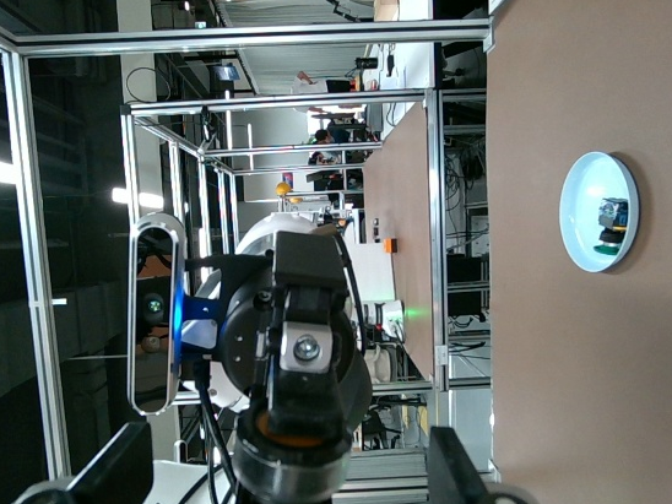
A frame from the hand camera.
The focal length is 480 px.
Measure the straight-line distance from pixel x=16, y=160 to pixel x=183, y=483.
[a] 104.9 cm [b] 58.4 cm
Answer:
[a]
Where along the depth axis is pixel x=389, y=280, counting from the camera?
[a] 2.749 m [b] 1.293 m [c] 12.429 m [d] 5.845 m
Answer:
[a]
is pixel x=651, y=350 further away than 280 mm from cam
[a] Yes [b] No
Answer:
[a]
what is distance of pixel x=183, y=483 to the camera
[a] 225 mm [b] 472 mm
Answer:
[b]
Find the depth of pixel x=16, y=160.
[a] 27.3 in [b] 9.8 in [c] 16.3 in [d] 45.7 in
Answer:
[d]
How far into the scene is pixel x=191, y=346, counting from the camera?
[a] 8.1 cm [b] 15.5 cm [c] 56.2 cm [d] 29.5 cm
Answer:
[d]
